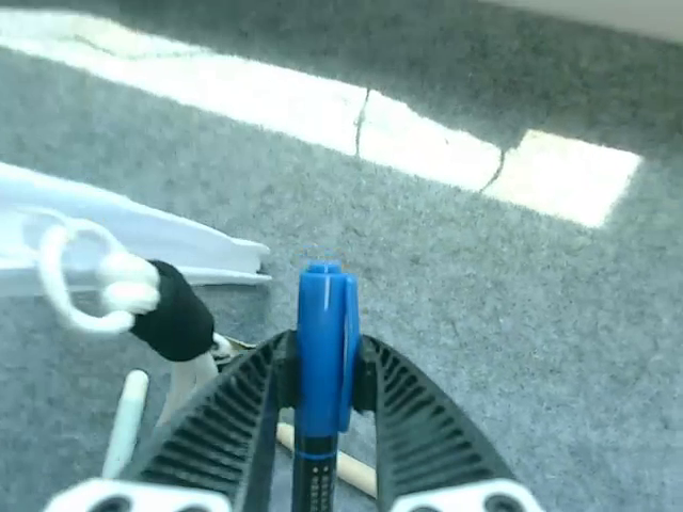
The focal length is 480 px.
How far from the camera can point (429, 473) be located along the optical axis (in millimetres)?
81

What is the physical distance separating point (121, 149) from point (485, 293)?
25.3 cm

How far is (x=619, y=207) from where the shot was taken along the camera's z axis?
0.968 ft

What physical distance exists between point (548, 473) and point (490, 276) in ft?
0.346

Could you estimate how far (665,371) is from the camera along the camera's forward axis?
0.841ft

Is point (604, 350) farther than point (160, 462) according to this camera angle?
Yes

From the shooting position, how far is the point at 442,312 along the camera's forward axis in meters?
0.274

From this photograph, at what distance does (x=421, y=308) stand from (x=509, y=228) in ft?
0.246

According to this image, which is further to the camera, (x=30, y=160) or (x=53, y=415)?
(x=30, y=160)

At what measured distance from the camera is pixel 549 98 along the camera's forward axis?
0.328m

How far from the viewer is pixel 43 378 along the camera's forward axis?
26.7 cm

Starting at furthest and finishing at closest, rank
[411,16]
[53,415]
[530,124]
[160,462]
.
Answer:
[411,16]
[530,124]
[53,415]
[160,462]

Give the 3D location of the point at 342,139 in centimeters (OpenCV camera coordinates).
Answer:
(-0.8, -7.8, 32.1)

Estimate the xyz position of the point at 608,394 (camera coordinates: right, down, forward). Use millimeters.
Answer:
(133, 72, 253)

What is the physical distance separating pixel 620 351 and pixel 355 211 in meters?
0.168

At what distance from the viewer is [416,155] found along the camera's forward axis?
0.315m

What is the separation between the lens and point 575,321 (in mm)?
269

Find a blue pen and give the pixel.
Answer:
[322, 321]
